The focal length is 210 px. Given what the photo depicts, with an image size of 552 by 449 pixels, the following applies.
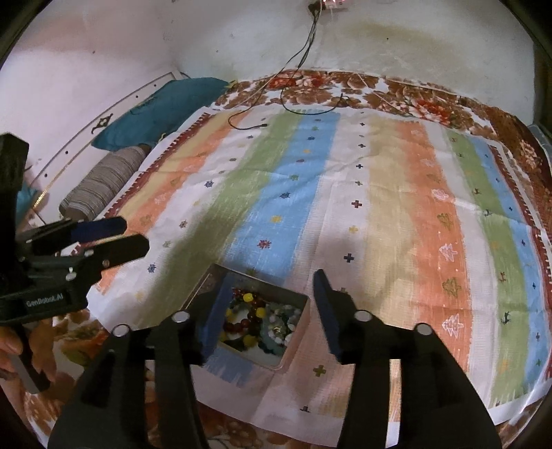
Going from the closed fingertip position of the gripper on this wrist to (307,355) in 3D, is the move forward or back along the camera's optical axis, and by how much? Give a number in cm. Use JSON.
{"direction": "forward", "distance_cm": 9.9}

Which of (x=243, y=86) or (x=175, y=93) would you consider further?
(x=243, y=86)

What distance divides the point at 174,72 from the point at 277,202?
1.23m

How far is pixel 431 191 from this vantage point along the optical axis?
0.36m

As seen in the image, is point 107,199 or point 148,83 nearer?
point 107,199

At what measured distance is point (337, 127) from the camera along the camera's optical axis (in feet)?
1.86

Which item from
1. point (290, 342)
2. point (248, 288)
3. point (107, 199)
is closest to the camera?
point (290, 342)

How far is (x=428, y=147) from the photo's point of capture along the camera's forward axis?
0.46m

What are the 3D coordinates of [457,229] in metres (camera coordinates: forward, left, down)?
(0.296, -0.350, 0.008)

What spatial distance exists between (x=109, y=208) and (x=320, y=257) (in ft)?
2.07

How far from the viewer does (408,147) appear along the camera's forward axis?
0.47m

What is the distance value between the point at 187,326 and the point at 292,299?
0.19 meters

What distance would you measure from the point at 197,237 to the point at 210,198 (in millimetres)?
105

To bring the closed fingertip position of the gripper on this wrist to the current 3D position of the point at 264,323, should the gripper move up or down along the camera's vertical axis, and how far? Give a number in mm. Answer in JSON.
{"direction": "down", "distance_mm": 93}

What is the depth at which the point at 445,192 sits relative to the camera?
1.159ft

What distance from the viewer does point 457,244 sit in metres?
0.28

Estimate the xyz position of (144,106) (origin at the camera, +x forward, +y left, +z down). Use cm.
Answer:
(74.6, 62.0, -56.6)

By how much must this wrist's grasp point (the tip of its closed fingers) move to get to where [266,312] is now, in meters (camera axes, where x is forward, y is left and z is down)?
(0.138, 0.014, 0.079)

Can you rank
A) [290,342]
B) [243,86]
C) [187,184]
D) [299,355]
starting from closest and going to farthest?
1. [290,342]
2. [299,355]
3. [187,184]
4. [243,86]

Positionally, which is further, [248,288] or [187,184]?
[187,184]

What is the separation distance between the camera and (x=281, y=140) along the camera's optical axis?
565 mm

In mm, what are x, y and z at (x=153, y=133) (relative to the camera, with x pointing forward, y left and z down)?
(682, 484, -367)

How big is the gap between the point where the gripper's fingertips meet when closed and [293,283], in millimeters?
185

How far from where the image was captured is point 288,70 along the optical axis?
2.770ft

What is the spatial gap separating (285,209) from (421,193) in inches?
11.27

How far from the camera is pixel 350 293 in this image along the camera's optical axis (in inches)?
10.90

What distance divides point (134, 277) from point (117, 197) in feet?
1.24
